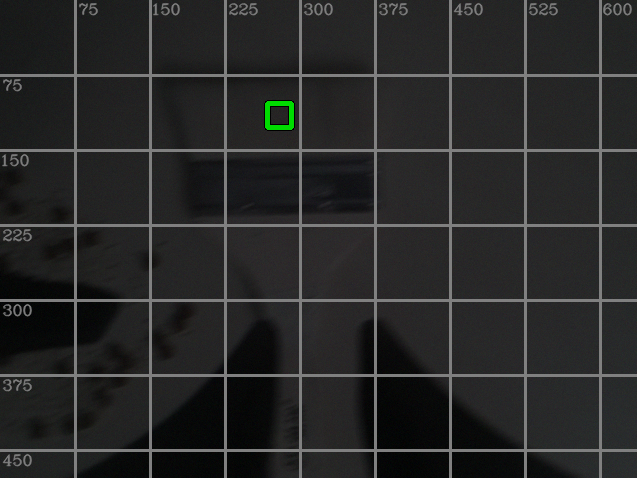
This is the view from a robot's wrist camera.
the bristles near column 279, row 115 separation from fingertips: 162 mm
